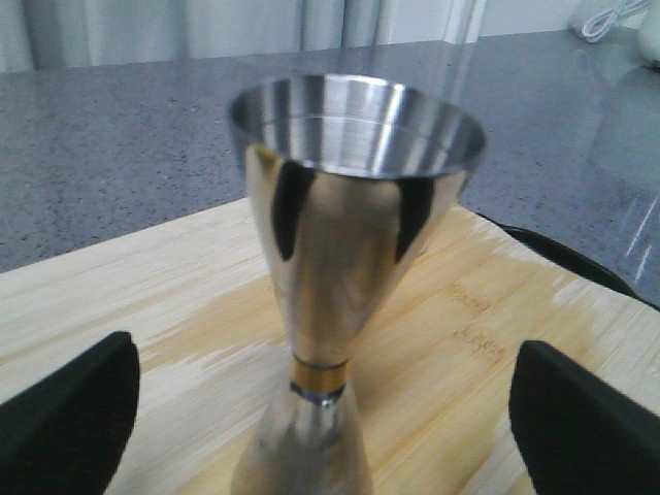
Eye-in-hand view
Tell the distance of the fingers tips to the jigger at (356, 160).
4.8 cm

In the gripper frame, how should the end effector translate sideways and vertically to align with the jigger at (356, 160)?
0.6 cm to the right / 4.6 cm up

